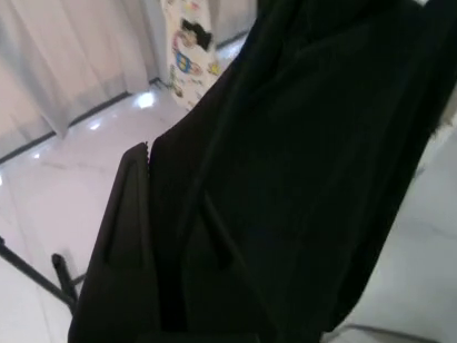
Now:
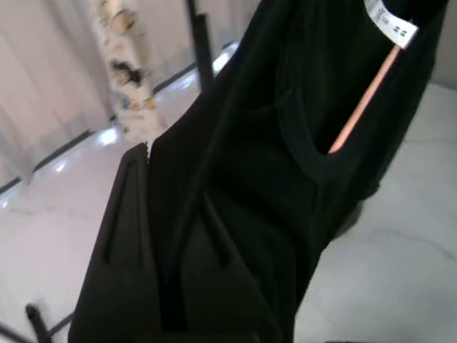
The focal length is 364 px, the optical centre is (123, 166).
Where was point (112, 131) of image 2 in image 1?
[150, 95]
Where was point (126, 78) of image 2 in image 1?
[194, 41]
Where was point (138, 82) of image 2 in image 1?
[205, 47]
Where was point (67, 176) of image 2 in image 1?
[101, 135]
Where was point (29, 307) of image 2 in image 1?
[55, 257]
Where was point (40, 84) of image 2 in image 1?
[84, 39]
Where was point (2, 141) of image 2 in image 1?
[42, 94]
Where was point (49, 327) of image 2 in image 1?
[73, 277]
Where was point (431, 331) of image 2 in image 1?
out of view
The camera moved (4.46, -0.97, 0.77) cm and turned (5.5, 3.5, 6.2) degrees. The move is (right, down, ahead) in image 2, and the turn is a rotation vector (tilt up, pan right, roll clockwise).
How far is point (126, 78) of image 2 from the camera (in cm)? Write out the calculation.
Same point in image 1: (194, 41)
Lens distortion: small
With the camera's turn undone = (194, 41) rotated by (-5.5, -3.5, -6.2) degrees = (158, 74)
Parallax in x = 158 − 126 = 32 px
Pixels from centre = 158 − 123 = 35 px
Depth = (focal length × move right − pixels from centre × move ahead) / parallax = (364 × 4.46 − 35 × 0.77) / 32 = (1623.44 − 26.95) / 32 = 1596.49 / 32 = 49.9 cm
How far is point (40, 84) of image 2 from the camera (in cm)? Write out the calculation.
Same point in image 1: (84, 39)
Lens distortion: small
With the camera's turn undone = (84, 39) rotated by (-5.5, -3.5, -6.2) degrees = (51, 82)
Parallax in x = 51 − 40 = 11 px
Pixels from centre = 51 − 123 = -72 px
Depth = (focal length × move right − pixels from centre × move ahead) / parallax = (364 × 4.46 − (-72) × 0.77) / 11 = (1623.44 − (-55.44)) / 11 = 1678.88 / 11 = 152.6 cm
